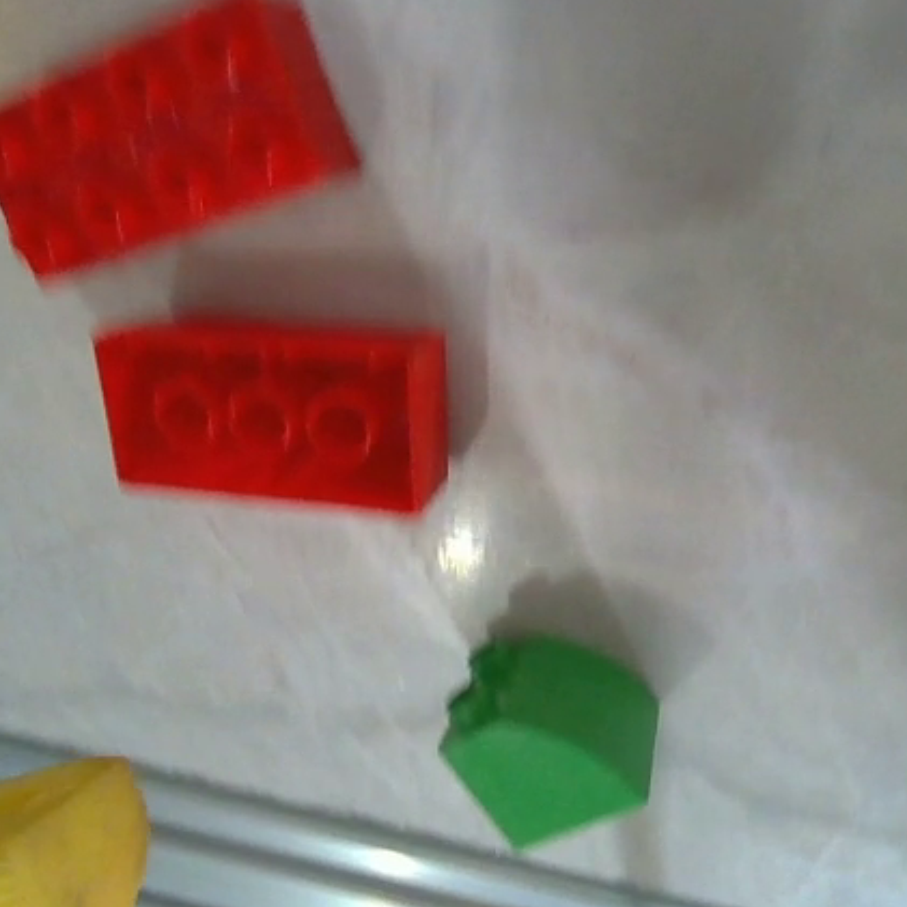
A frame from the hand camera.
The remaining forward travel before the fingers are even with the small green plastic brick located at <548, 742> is 2.1 inches.
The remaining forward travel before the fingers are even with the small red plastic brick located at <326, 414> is 3.1 inches.
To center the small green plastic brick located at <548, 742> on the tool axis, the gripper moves 0.2 inches to the right and 1.7 inches down.
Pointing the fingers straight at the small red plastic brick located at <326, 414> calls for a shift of 1.5 inches to the left and 0.6 inches up.
